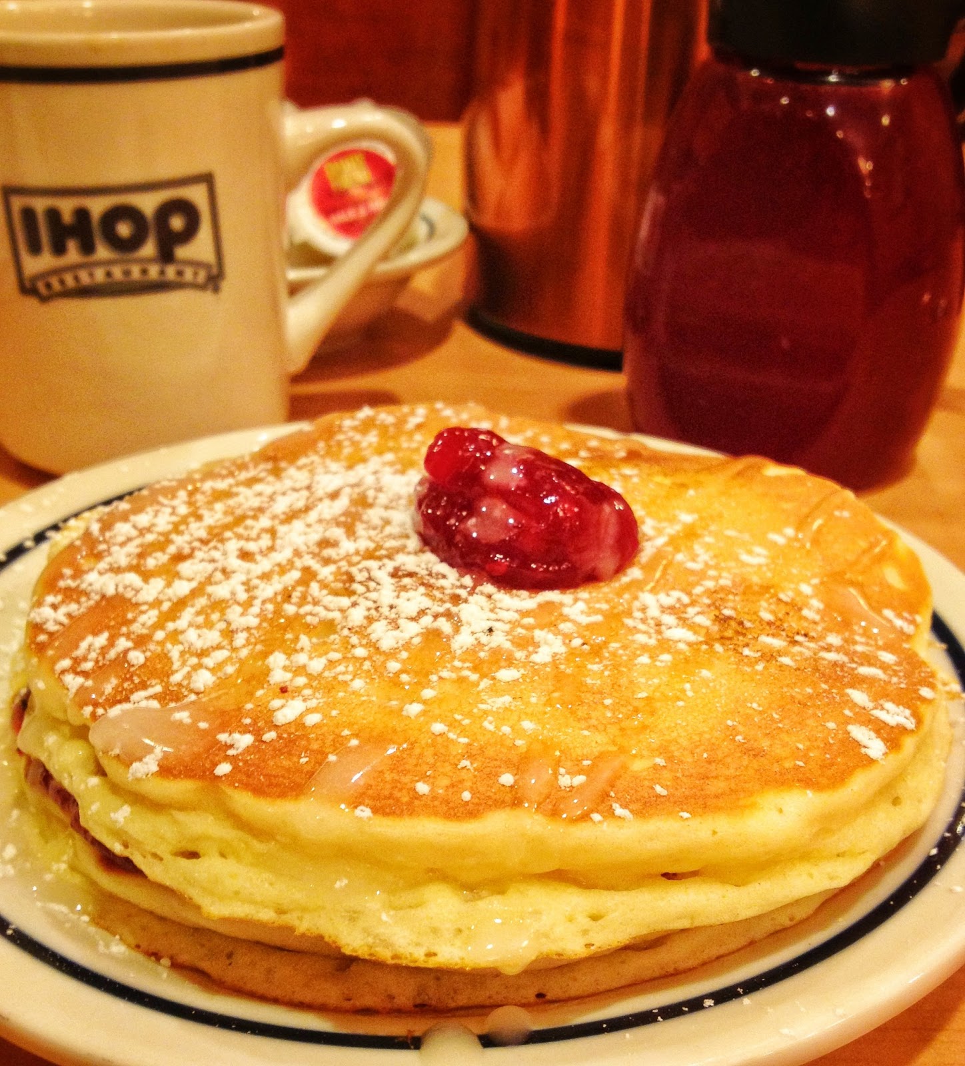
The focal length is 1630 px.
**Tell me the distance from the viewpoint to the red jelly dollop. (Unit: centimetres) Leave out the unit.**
26.1

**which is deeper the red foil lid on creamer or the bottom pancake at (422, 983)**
red foil lid on creamer

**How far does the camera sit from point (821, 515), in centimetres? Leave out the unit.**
28.5

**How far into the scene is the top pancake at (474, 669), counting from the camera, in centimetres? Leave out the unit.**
24.2

